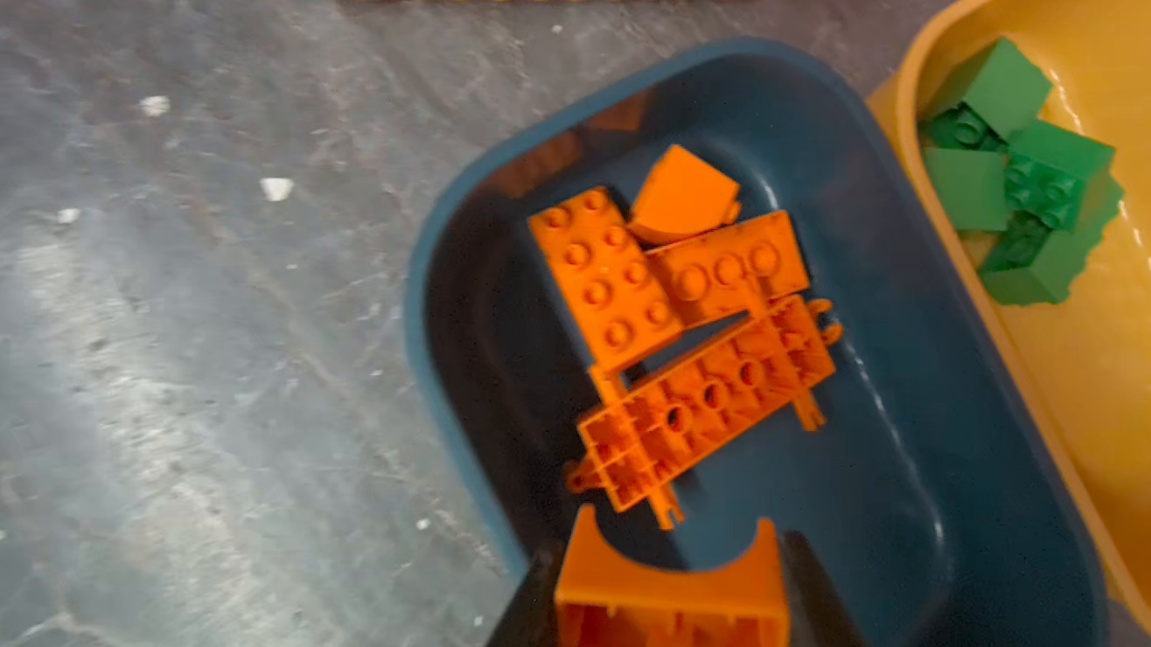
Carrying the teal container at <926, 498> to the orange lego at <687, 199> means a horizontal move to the left in the frame.
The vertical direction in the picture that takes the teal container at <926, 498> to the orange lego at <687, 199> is up.
